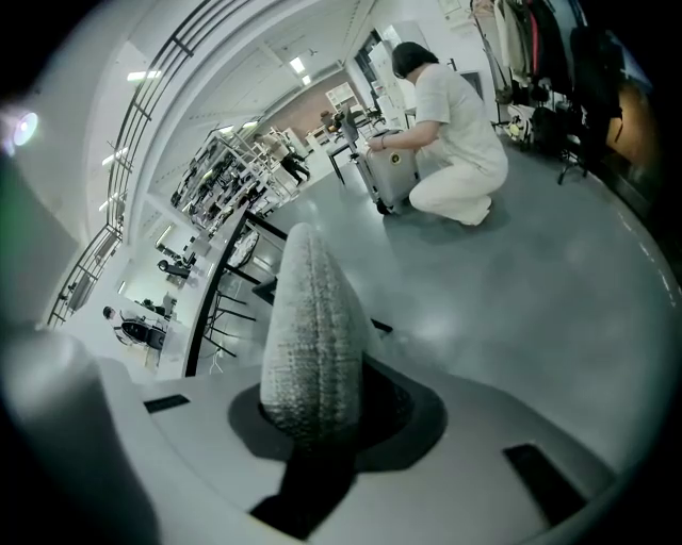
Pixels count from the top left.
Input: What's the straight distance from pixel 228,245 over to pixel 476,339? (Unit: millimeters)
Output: 1188 mm
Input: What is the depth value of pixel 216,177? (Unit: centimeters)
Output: 225.8 cm
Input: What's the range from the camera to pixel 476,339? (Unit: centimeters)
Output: 62.3 cm
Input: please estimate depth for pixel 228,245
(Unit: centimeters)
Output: 54.4 cm
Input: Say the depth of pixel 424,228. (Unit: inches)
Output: 44.8 in
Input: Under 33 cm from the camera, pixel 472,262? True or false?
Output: false
